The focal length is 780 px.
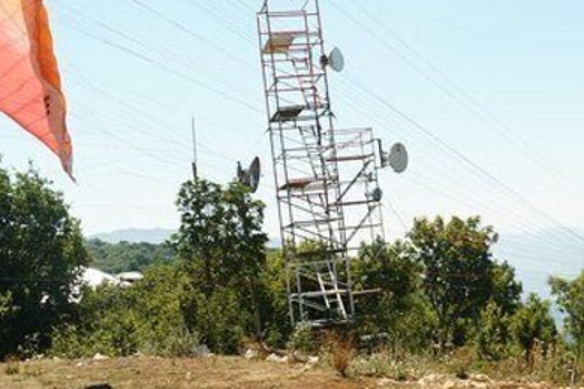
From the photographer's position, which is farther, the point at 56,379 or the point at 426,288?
the point at 426,288

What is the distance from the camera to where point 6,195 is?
6242 cm

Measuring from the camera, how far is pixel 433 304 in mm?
57553

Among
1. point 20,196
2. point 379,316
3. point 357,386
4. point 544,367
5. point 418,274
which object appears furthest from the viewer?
point 20,196

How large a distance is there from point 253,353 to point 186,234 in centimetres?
3016

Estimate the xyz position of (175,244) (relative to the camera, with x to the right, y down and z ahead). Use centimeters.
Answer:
(-639, 291, 4581)

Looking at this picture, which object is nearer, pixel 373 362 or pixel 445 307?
pixel 373 362

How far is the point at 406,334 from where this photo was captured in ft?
119

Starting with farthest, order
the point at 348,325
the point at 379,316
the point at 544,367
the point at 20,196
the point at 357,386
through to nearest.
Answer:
the point at 20,196, the point at 379,316, the point at 348,325, the point at 544,367, the point at 357,386

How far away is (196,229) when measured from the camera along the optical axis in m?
43.9

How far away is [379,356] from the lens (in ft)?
42.6

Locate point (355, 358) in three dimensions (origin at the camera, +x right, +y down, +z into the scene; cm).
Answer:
(111, 284, 1330)

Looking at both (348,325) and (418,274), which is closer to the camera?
(348,325)

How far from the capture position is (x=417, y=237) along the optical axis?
2301 inches

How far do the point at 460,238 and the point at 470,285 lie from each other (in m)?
3.62

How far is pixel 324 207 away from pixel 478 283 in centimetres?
3335

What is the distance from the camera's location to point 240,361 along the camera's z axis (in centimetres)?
1290

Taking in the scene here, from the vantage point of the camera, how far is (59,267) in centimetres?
6454

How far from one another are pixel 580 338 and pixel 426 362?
129 feet

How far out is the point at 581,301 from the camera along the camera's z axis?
5184 centimetres

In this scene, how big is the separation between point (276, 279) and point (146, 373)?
35638 millimetres

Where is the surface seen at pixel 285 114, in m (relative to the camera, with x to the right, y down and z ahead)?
(-0.14, -2.64, 26.41)

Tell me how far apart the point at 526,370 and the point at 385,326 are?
29572mm
